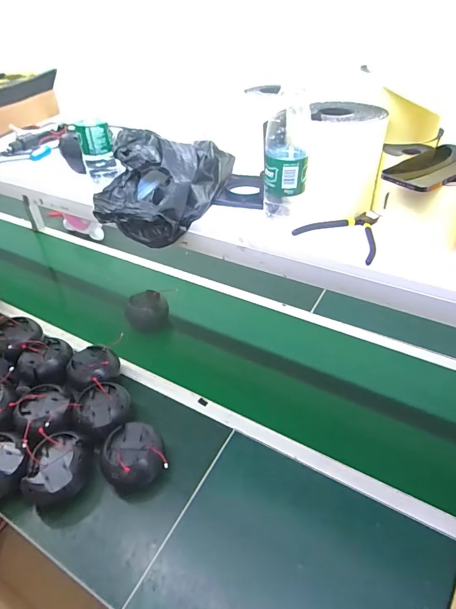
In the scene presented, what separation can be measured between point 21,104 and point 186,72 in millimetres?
566

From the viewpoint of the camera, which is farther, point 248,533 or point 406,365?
point 406,365

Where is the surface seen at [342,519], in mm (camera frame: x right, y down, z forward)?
(219, 414, 716)

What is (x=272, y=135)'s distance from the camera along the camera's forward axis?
0.529m

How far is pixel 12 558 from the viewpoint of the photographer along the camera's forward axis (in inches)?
49.16

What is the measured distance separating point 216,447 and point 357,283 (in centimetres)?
50.0

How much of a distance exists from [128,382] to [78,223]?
0.931m

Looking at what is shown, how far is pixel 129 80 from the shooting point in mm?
1353

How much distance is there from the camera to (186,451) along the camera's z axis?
0.841m

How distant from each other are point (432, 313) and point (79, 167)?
0.753 m

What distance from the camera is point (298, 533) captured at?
0.704 m

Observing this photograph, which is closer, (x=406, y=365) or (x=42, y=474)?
(x=42, y=474)

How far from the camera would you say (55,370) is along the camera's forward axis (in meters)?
0.962

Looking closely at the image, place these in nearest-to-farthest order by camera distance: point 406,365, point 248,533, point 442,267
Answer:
point 442,267 → point 248,533 → point 406,365

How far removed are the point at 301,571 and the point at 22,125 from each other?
1279 millimetres

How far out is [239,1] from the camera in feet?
3.795

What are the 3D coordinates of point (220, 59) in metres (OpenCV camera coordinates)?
(-0.025, -0.827, 1.257)

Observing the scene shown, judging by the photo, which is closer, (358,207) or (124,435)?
(358,207)

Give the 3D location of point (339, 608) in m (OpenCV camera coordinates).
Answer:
(0.186, 0.507, 0.621)

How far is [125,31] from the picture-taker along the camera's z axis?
1286 millimetres

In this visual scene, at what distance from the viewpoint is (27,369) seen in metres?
0.937

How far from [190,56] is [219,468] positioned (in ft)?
4.275

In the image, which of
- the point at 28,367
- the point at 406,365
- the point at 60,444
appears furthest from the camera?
the point at 406,365
